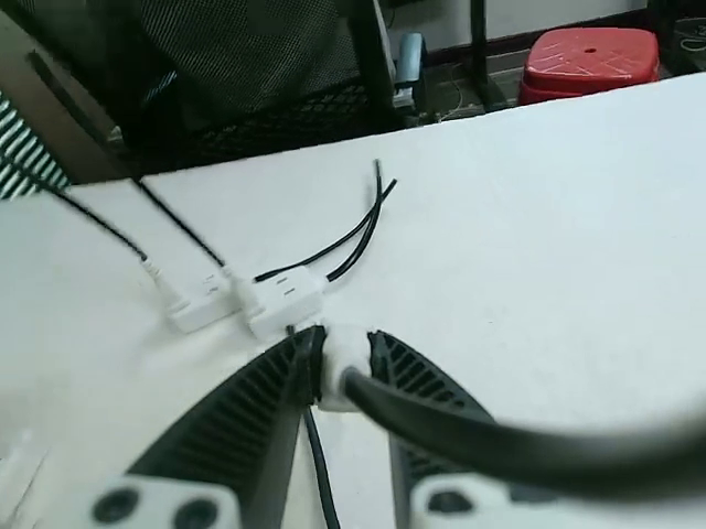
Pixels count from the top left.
Does the chair seen at (244, 65) appear closer to the camera than the point at (113, 397) in this picture? Return a boolean.
=> False
Does the point at (364, 63) appear closer to the camera than the point at (114, 430) in this picture? Return a boolean.
=> False
Does the point at (502, 55) appear closer to the camera than the red stool seen at (596, 56) in this picture? Return a boolean.
=> False
